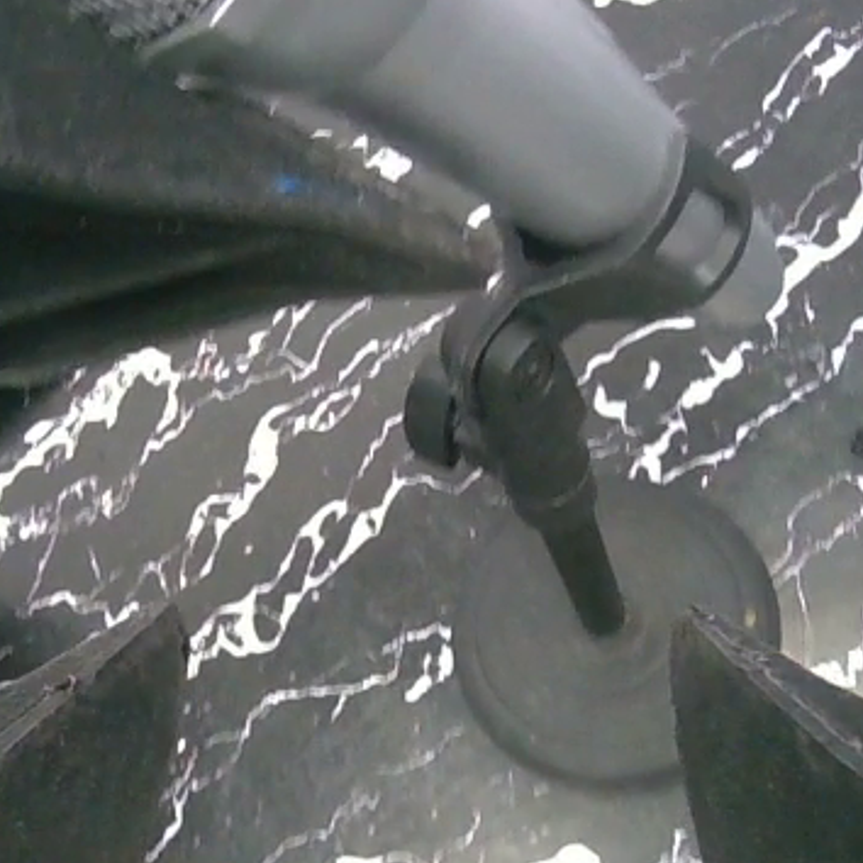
**How much does the wrist need to advance for the fingertips to be even with the microphone, in cm?**
~2.9cm

